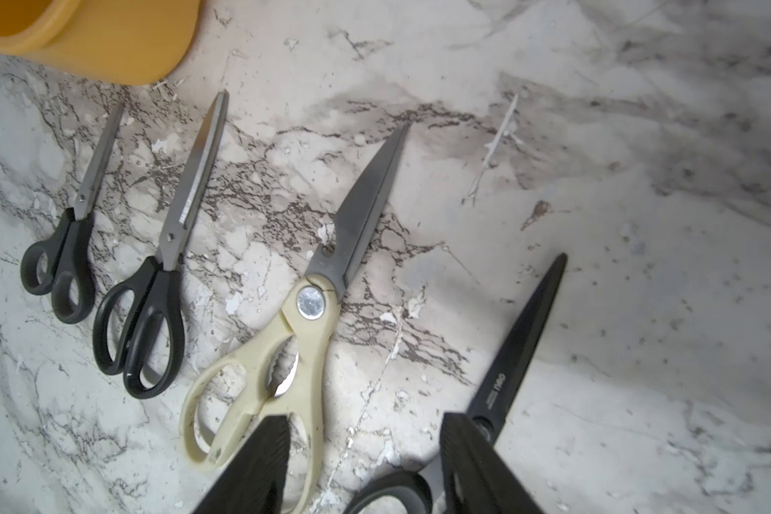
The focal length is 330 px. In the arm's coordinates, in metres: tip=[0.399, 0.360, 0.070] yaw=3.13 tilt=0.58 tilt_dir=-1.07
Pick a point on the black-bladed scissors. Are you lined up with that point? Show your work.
Black-bladed scissors: pixel (416, 489)
Where the gripper would land: (392, 374)
Gap right in the image ≈ 0.011 m
Gap up in the image ≈ -0.042 m
Image right, in the arm's axes = (cos(yaw), sin(yaw)) = (cos(3.13), sin(3.13)) = (-1.000, 0.012)
Image up, in the arm's axes = (-sin(yaw), cos(yaw)) = (-0.012, -1.000)
Move = gap right · image right + gap up · image up = 0.011 · (-1.000, 0.012) + (-0.042) · (-0.012, -1.000) = (-0.010, 0.042) m
Target = tip + move = (0.399, 0.360) + (-0.010, 0.042) = (0.389, 0.402) m
Length of the move = √((-0.010)² + 0.042²) = 0.043 m
Lined up (within 0.02 m)? 0.043 ≥ 0.02, so no
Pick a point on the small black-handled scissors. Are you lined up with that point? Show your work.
Small black-handled scissors: pixel (64, 250)
Where the gripper would land: (392, 374)
Gap right in the image ≈ -0.209 m
Gap up in the image ≈ 0.053 m
Image right, in the arm's axes = (cos(yaw), sin(yaw)) = (cos(3.13), sin(3.13)) = (-1.000, 0.012)
Image up, in the arm's axes = (-sin(yaw), cos(yaw)) = (-0.012, -1.000)
Move = gap right · image right + gap up · image up = -0.209 · (-1.000, 0.012) + 0.053 · (-0.012, -1.000) = (0.208, -0.056) m
Target = tip + move = (0.399, 0.360) + (0.208, -0.056) = (0.607, 0.304) m
Length of the move = √(0.208² + (-0.056)²) = 0.215 m
Lined up (within 0.02 m)? 0.215 ≥ 0.02, so no
